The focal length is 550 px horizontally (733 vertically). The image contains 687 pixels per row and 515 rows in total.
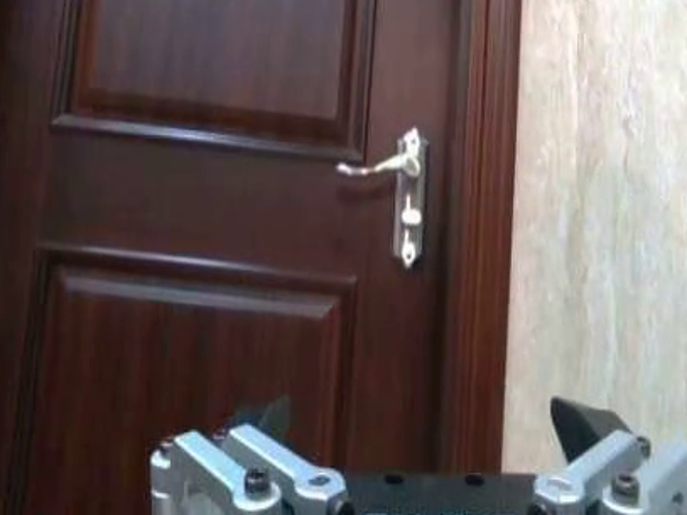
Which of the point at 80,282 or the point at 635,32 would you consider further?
the point at 80,282

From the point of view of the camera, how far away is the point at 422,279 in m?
0.765

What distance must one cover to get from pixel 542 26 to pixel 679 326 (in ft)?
1.099

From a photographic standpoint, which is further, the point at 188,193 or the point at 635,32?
the point at 188,193

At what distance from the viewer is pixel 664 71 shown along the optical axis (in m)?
0.668

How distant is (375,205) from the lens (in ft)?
2.534

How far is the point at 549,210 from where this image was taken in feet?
2.188

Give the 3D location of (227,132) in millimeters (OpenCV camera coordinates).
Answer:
(-162, -133, 785)

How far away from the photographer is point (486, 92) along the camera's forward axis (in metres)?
0.664

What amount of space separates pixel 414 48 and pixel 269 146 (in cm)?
23.5

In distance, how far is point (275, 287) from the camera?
0.771 meters

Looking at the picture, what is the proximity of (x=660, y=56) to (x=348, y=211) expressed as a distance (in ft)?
1.457

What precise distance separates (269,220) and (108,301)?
0.756 feet

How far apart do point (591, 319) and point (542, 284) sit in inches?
2.74

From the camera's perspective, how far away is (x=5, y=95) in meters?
0.794

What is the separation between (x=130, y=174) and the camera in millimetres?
785

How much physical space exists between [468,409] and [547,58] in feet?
1.145

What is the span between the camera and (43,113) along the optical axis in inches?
31.17

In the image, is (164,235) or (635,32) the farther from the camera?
(164,235)

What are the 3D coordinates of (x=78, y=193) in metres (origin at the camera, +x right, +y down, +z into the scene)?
(-0.362, -0.067, 0.785)

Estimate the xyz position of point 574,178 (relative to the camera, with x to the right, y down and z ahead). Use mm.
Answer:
(294, -75, 667)
